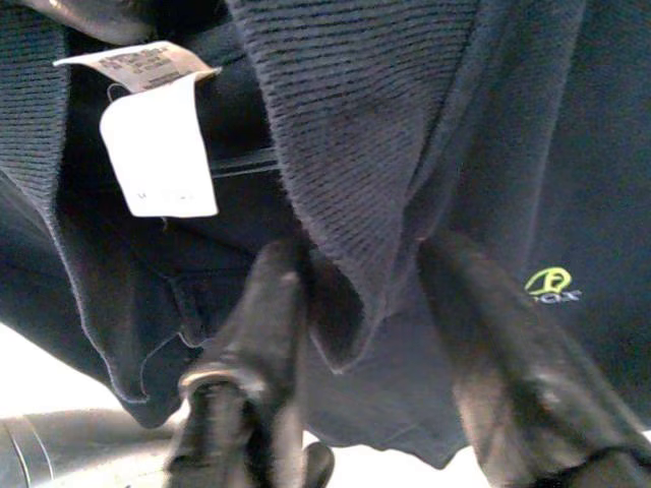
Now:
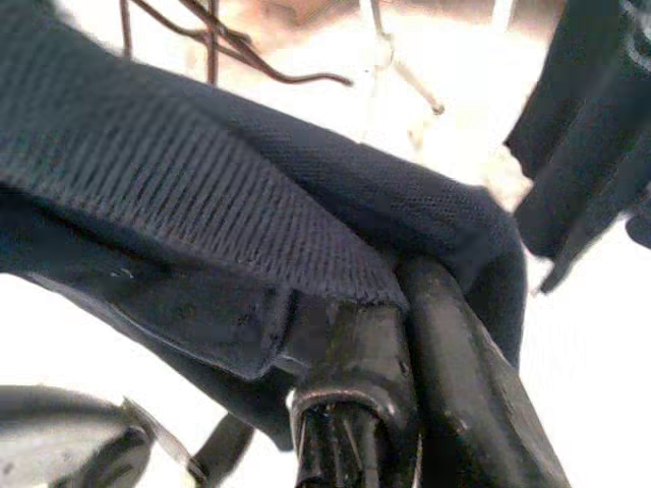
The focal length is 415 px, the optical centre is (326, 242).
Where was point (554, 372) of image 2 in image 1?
out of view
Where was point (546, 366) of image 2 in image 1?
out of view
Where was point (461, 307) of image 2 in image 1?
on the gripper
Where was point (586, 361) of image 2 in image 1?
out of view
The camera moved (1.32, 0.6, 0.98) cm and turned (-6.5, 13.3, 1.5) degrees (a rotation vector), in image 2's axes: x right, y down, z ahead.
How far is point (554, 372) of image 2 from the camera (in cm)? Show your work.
Match in image 1: out of view, so can't triangulate
Estimated depth ≈ 69.4 cm
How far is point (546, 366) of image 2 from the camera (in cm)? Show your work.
Match in image 1: out of view, so can't triangulate
Estimated depth ≈ 70.1 cm
